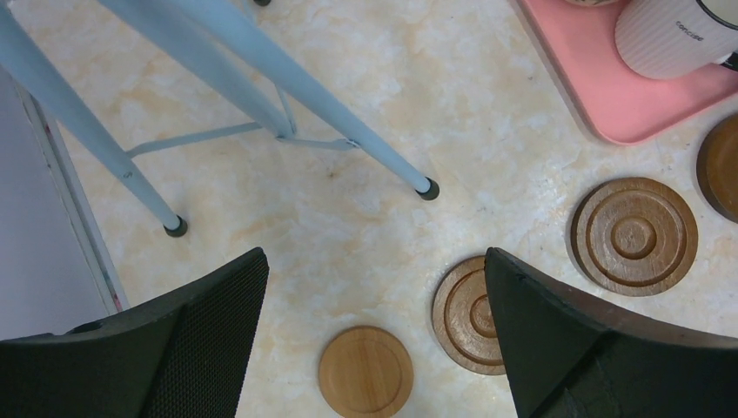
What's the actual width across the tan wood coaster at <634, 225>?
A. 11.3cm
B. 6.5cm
A. 11.3cm
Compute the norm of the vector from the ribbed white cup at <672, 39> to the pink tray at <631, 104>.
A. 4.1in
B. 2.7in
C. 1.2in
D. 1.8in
B. 2.7in
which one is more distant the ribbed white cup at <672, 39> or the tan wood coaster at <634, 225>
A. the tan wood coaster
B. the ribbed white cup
A. the tan wood coaster
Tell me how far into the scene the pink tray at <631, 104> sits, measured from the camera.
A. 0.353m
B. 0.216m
A. 0.353m
